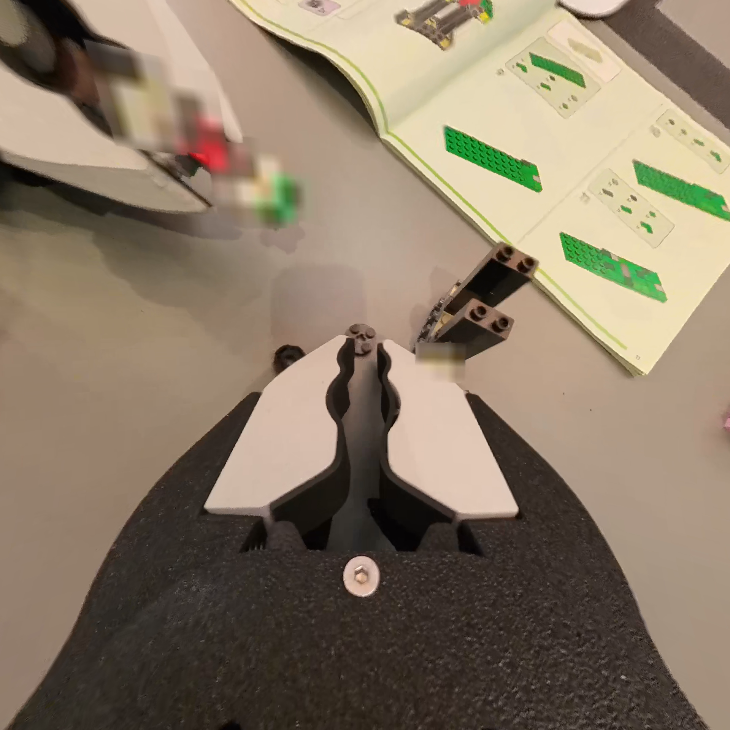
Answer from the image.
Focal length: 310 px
Prompt: Looking at this photo, is the point at (721,359) or the point at (522,54) farther from where the picture was taken?
Response: the point at (522,54)

Prompt: So how far away from us is the point at (412,502) in this picture in centimeters?
Response: 6.8 cm

Prompt: Depth estimate for the point at (613,284), please. Answer in centimeters.
Response: 17.5 cm

Prompt: What distance is the point at (340,374) from the camera at in centimeters?
Response: 10.1 cm

Prompt: i need the depth for the point at (162,394)
Answer in centimeters.
Response: 14.4 cm

Prompt: what is distance of the point at (693,499) to the camera
Answer in centimeters.
Response: 15.6 cm

Prompt: dist the point at (412,502) to the point at (693,499) in centimeters?
Response: 18.4 cm

Prompt: For the log: distance between the point at (522,54) and the point at (613,284) in centimeters?
Response: 16.8 cm

